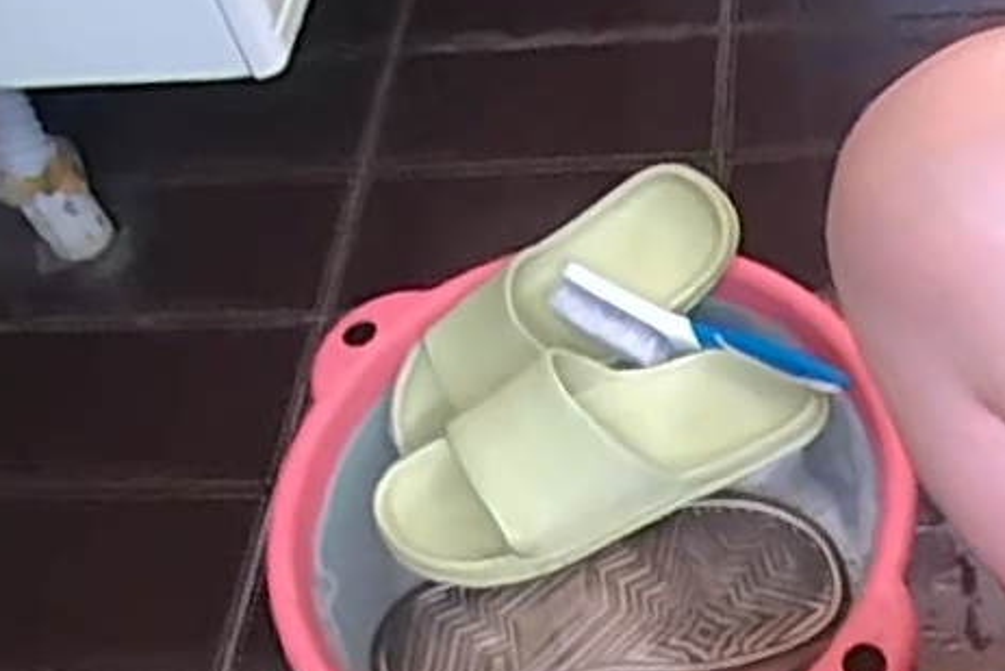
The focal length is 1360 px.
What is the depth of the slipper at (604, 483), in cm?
73.4
